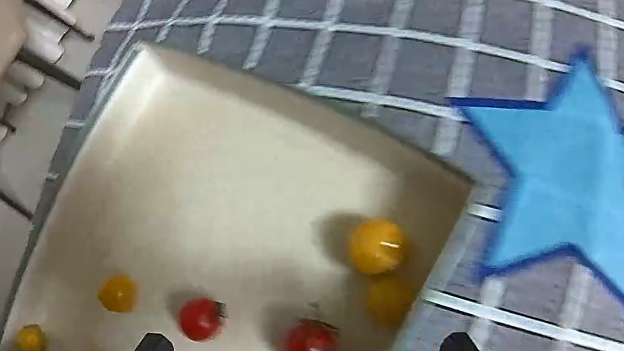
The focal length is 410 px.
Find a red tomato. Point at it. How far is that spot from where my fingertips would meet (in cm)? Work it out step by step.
Where the fingertips would meet: pixel (308, 345), depth ≈ 12.9 cm
Red tomato: pixel (201, 317), depth ≈ 18.7 cm
Ahead = object depth - fingertip depth = 18.7 - 12.9 = 5.8 cm
Right of the fingertips ≈ -5.0 cm
Down from the fingertips ≈ 0.4 cm
Straight-line distance = sqrt(ahead^2 + right^2 + down^2) = sqrt(5.8^2 + (-5.0)^2 + 0.4^2) = 7.7 cm
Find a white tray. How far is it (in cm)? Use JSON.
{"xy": [216, 181], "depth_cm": 21.9}
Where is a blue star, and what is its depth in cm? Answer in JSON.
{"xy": [581, 175], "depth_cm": 16.2}
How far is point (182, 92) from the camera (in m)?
0.241
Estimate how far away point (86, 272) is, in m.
0.239
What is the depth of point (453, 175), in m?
0.154
